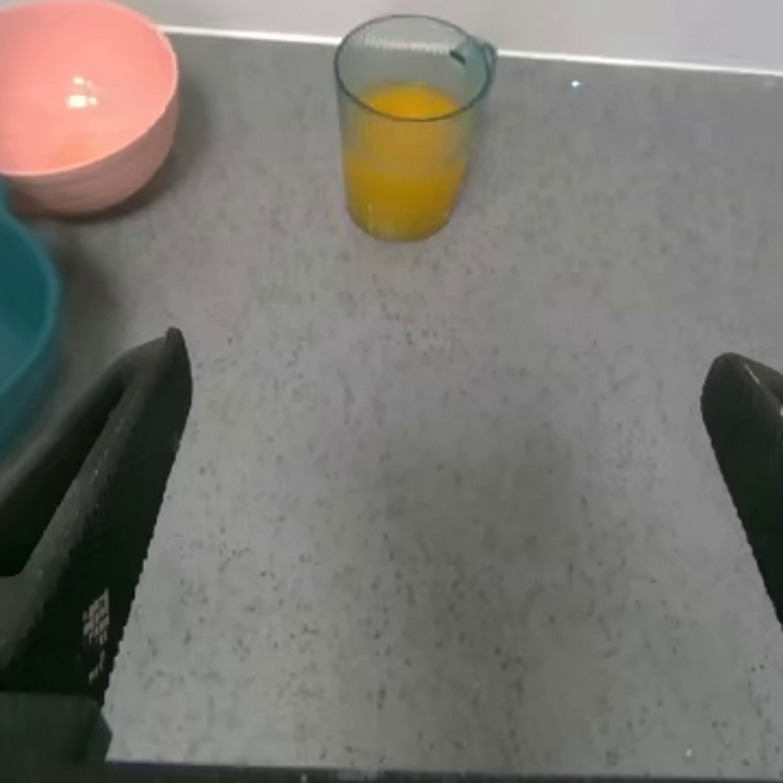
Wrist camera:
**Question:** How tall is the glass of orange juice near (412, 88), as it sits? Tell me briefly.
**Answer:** The glass of orange juice near (412, 88) stands 108 mm high.

